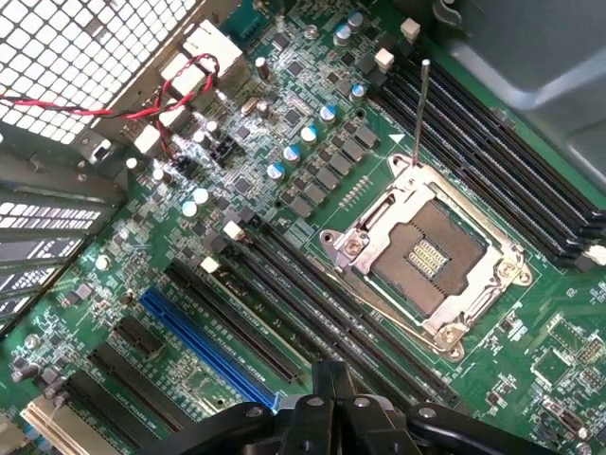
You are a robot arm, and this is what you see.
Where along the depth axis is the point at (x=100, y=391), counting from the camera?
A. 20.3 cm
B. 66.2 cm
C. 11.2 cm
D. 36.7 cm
A. 20.3 cm
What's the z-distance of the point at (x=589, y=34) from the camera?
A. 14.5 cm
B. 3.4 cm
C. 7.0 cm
A. 14.5 cm
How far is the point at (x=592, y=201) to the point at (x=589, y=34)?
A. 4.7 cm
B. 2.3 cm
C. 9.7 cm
C. 9.7 cm
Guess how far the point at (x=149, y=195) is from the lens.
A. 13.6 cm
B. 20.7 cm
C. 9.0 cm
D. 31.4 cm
B. 20.7 cm
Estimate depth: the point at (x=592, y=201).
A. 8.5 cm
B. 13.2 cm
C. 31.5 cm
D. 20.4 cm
D. 20.4 cm
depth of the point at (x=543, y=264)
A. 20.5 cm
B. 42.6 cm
A. 20.5 cm
